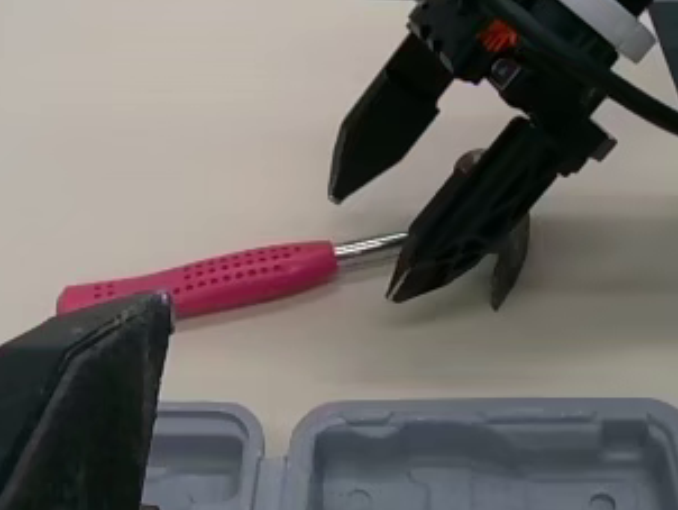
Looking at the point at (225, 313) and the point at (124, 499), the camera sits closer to the point at (124, 499).
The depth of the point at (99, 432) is 7.9 cm.
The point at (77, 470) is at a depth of 7.4 cm.
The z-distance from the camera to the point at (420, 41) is 30.4 cm.
